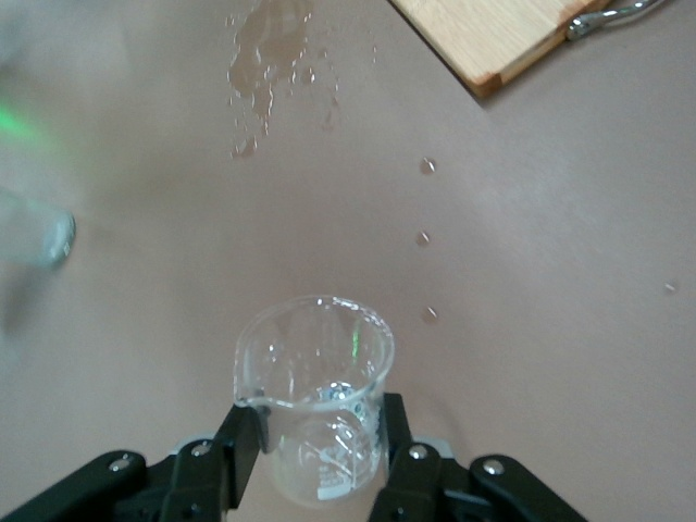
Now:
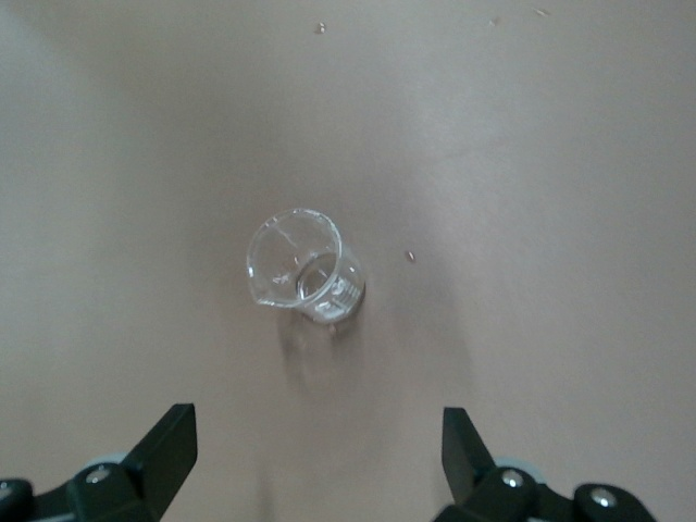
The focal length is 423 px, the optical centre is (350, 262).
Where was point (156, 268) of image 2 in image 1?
out of view
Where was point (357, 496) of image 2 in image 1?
out of view
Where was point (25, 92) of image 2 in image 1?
[132, 416]
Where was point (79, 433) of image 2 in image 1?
out of view
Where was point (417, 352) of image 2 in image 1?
out of view
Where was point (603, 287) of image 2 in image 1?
out of view
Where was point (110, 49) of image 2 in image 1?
[202, 358]
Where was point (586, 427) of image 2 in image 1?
out of view
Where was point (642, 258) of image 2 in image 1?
out of view
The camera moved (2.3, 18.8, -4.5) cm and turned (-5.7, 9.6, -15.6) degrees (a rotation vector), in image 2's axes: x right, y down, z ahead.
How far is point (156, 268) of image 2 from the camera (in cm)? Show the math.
Match in image 1: out of view, so can't triangulate
Depth ≈ 28.8 cm
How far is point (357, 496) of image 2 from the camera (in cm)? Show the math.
Match in image 1: out of view, so can't triangulate
Depth ≈ 21.8 cm
